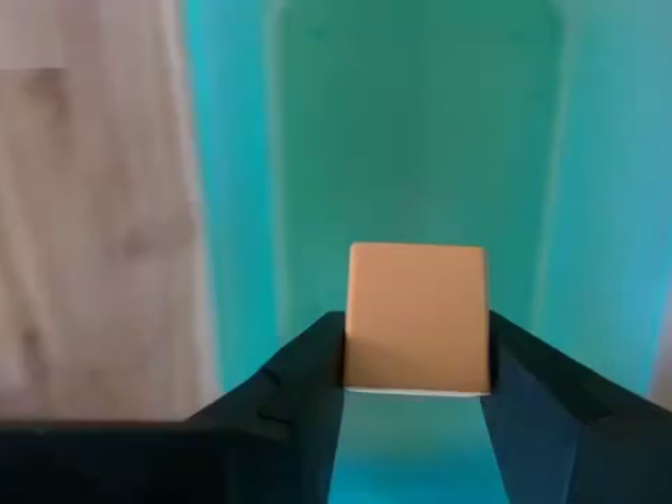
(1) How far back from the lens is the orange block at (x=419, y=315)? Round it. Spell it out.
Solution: Nine centimetres.
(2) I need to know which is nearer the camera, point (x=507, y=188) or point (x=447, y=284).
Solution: Point (x=447, y=284).
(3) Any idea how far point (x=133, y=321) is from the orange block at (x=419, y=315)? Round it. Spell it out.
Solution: Fifteen centimetres.
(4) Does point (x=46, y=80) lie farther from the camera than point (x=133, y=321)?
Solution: No.
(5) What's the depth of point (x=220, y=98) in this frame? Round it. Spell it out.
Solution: Eighteen centimetres.
